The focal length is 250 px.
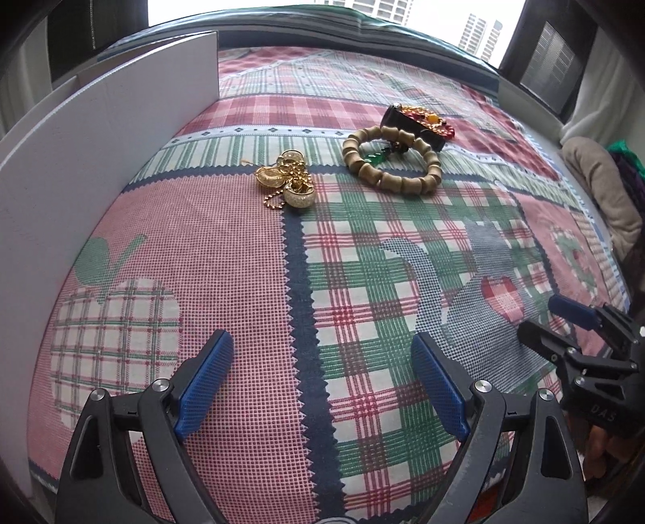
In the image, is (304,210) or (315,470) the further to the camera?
(304,210)

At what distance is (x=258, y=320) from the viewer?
115 mm

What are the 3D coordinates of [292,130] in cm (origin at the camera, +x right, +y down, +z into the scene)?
(-2.6, -12.5, 20.3)

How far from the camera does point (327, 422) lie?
9.0 centimetres

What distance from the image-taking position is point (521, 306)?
0.137m

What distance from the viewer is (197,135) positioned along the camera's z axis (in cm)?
18.5

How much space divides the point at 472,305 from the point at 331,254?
3.69 inches

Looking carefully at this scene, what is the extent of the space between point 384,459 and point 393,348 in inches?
2.14

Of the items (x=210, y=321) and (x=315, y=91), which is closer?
(x=210, y=321)

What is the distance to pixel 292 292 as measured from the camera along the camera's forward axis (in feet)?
0.410

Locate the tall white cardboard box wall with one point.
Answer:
[100,133]

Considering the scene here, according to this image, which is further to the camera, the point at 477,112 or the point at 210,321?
the point at 477,112

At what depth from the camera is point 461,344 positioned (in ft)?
0.382

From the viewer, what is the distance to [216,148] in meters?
0.175

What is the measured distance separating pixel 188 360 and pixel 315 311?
6.4cm

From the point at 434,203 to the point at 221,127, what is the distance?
0.201m

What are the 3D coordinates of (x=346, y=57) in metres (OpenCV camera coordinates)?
(0.056, -0.452, 0.393)

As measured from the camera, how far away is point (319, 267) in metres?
0.135
